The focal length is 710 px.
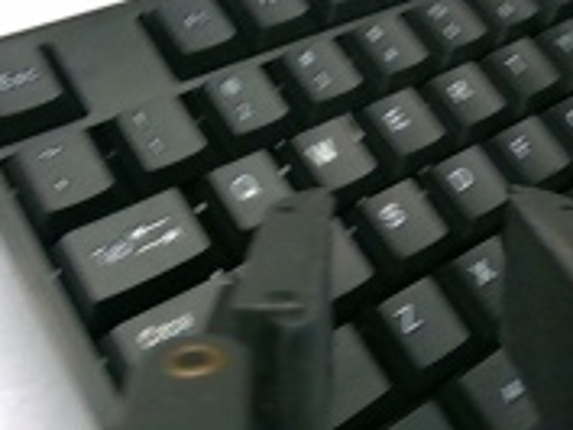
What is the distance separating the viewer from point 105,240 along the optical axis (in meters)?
0.128

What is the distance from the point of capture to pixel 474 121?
154 millimetres

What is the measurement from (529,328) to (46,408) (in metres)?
0.088

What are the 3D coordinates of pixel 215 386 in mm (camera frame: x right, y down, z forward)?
(-6, 16, 65)

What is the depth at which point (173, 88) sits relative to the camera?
0.488 ft

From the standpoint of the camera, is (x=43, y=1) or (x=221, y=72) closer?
(x=221, y=72)

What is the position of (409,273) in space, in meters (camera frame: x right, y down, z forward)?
(0.025, 0.011, 0.138)

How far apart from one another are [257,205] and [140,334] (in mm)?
32

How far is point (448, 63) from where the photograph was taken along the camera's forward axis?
163 millimetres

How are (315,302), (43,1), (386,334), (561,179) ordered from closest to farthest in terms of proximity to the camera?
(315,302)
(386,334)
(561,179)
(43,1)

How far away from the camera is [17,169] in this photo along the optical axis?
0.435ft

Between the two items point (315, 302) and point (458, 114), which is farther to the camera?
point (458, 114)

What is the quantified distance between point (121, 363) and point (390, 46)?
90mm

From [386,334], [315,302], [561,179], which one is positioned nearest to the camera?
[315,302]

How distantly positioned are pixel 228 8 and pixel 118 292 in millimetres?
72

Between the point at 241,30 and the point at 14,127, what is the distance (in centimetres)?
5.2

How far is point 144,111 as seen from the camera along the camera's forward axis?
0.141m

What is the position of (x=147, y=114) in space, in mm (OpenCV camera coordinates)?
(-27, -20, 140)

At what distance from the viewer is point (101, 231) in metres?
0.128

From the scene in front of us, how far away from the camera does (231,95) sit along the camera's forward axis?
145 mm

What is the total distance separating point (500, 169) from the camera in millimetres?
151

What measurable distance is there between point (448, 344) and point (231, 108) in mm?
63

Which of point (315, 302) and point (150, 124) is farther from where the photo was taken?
point (150, 124)
